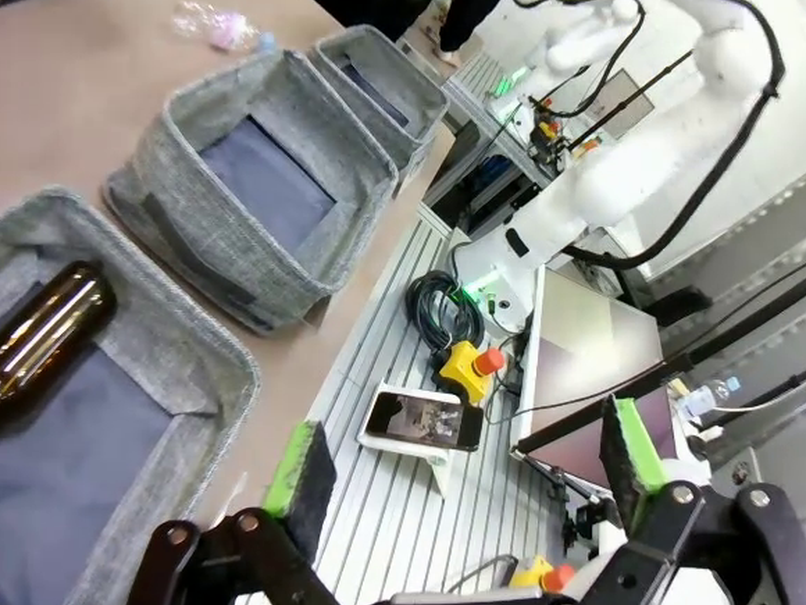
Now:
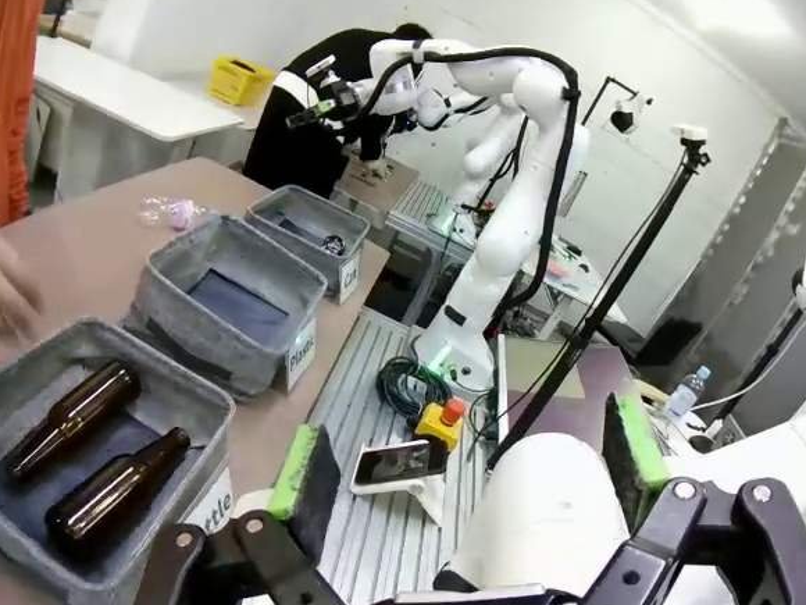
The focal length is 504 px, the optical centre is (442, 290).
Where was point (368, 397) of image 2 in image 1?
[395, 311]
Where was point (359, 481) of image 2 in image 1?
[370, 431]
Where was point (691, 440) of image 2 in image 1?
[688, 439]
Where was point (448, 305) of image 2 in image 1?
[512, 228]
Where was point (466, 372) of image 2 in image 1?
[503, 305]
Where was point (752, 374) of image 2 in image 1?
[764, 396]
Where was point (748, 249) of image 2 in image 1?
[776, 245]
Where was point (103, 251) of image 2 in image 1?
[109, 63]
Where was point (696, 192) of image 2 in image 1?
[749, 165]
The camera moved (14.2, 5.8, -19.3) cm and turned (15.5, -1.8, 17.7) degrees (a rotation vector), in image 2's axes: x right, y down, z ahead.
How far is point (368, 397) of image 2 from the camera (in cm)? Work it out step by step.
In image 1: (395, 311)
Lens distortion: small
With the camera's turn undone = (395, 311) rotated by (-15.5, 1.8, -17.7) degrees = (439, 462)
Parallax in x = 439 − 368 = 71 px
Pixels from centre = 439 − 442 = -3 px
Depth = (focal length × move right − pixels from centre × move ahead) ÷ parallax = (504 × 14.2 − (-3) × (-19.3)) ÷ 71 = (7156.8 − 57.9) ÷ 71 = 7098.9 ÷ 71 = 100.0 cm
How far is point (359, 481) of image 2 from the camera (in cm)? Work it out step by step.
In image 1: (370, 431)
Lens distortion: too large to triangulate
Depth ≈ 76.0 cm
